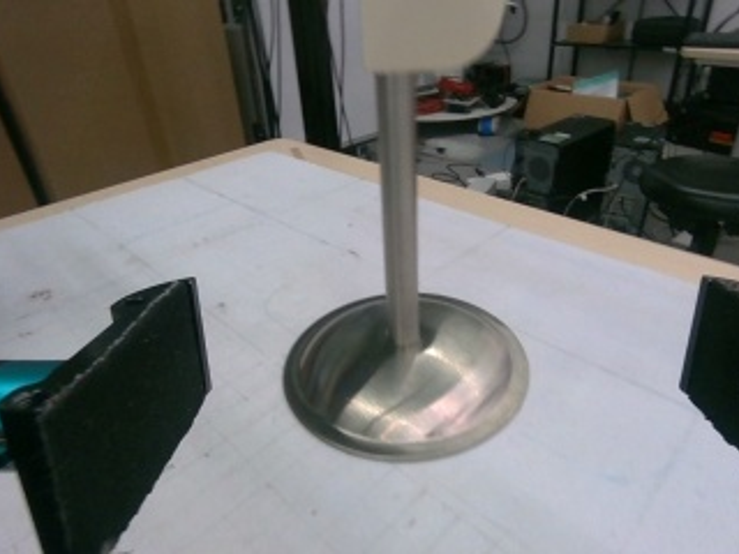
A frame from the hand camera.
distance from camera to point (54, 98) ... 157.9 cm
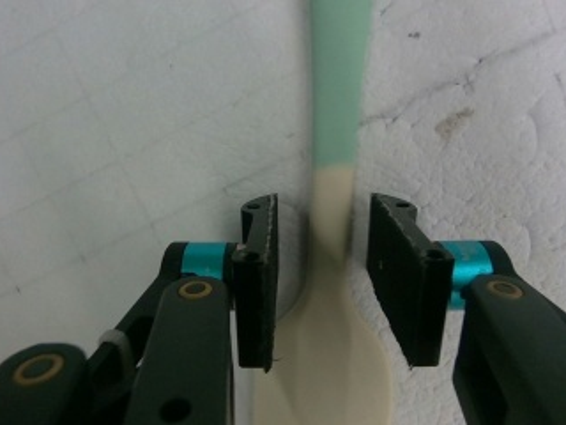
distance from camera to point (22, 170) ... 11.7 cm
